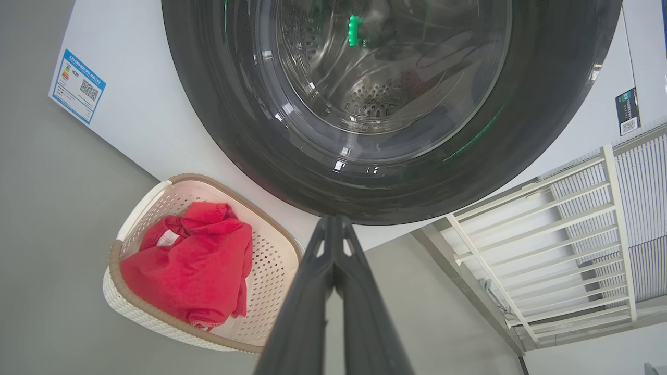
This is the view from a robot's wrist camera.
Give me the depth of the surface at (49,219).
343 mm.
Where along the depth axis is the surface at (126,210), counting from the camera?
431 mm.
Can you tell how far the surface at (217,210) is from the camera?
483 mm.
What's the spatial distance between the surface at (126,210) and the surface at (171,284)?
178 mm.
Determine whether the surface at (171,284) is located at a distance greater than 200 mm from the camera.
Yes.
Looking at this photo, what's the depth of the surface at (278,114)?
425 mm.
